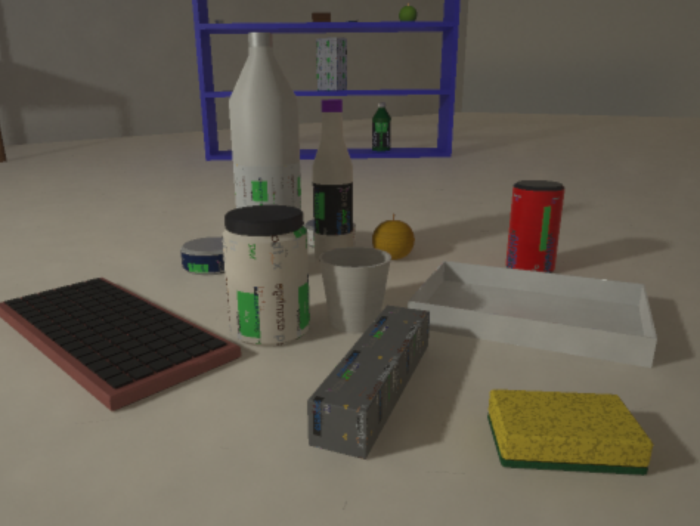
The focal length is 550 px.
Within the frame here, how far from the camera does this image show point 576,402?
0.406 m

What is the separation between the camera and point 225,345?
20.45 inches

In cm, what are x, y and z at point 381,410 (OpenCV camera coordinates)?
(2.3, 11.0, 40.7)

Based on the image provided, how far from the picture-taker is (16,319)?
1.898 feet

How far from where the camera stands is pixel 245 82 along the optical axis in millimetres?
668

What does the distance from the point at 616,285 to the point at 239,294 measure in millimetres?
436

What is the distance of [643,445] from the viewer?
14.21 inches

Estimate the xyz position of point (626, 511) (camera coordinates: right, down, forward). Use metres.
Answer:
(0.169, 0.152, 0.337)

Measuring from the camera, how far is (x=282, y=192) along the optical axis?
2.296 ft

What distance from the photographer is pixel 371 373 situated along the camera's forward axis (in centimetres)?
42.1

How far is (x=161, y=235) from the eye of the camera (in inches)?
38.16

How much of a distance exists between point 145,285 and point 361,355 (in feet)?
1.293

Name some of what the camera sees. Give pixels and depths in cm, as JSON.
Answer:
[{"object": "keyboard", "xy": [115, 340], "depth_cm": 52.4}, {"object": "tray", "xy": [541, 303], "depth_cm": 65.3}, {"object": "box", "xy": [368, 383], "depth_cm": 40.6}, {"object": "sponge", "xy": [567, 432], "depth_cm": 37.1}]
